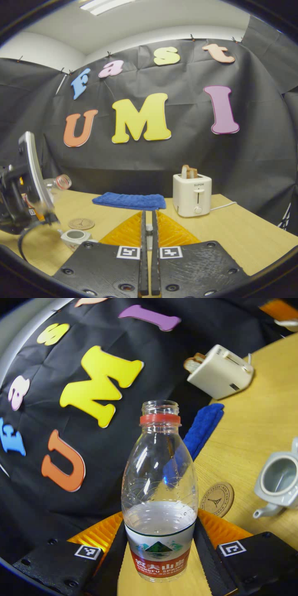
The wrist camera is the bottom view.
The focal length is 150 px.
Q1. Checking: how far is the spot at pixel (110, 479) from my camera right now? A rough figure will do.
A1. about 636 mm

Q2. Which is closer to the camera if you compare the spot at pixel (156, 364) and the round brown coaster at pixel (217, 499)?
A2. the round brown coaster at pixel (217, 499)

Q3. From this vantage point, how far off is the spot at pixel (125, 434)? A rough figure will do.
A3. about 591 mm

Q4. From where this photo was taken, how far away is the spot at pixel (218, 386)? A rough figure will do.
A4. about 423 mm

Q5. How far is the round brown coaster at pixel (217, 499) away from the spot at pixel (125, 434)? A rough figure will do.
A5. about 446 mm

